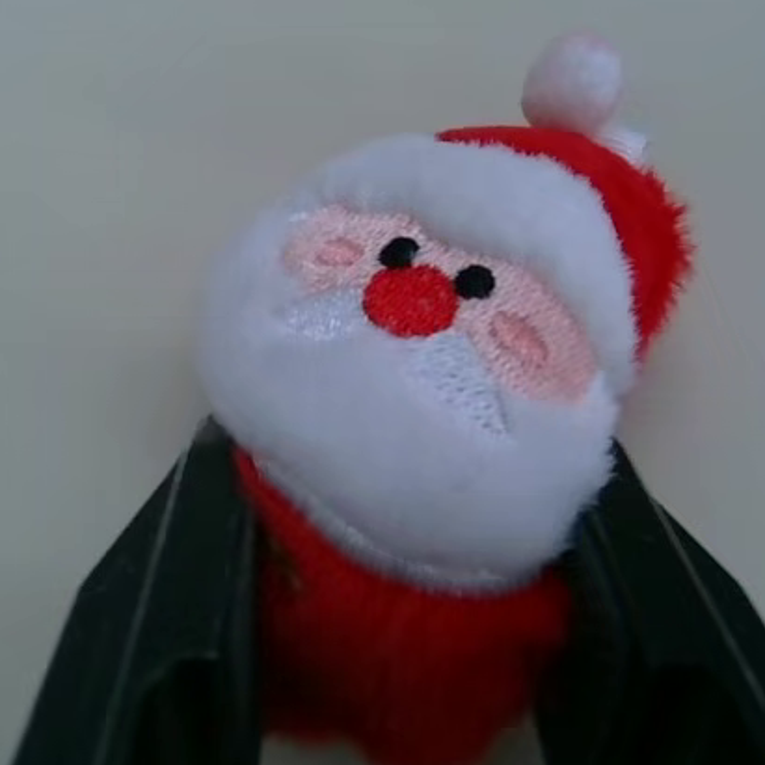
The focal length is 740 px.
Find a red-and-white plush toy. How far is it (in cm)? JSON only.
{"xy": [429, 330], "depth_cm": 7.2}
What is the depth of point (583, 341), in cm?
7.5
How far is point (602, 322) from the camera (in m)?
0.076
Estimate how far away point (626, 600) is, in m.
0.060
